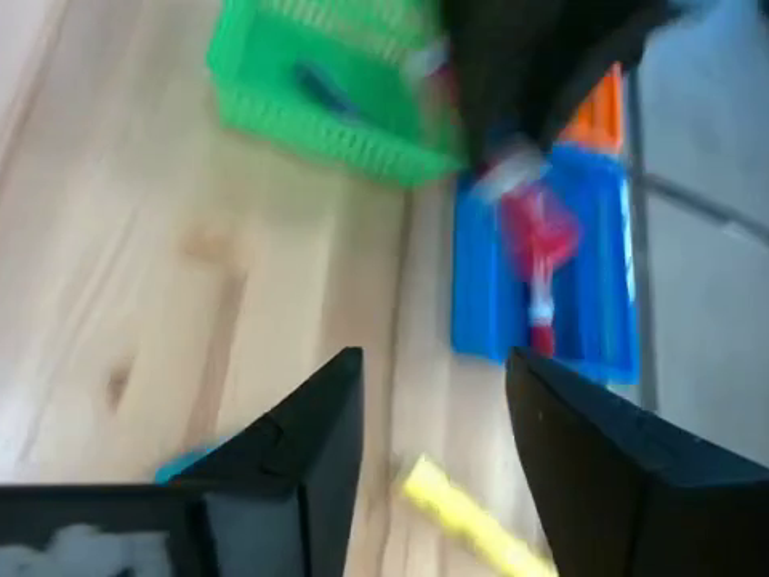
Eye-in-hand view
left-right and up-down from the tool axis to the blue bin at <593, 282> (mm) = 124 to the right; 69 down
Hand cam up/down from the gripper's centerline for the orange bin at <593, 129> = up
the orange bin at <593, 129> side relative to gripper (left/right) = right
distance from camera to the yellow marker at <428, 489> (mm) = 282
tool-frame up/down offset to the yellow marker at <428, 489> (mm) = 148 down
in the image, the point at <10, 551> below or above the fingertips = below
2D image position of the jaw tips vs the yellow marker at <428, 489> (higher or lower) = higher
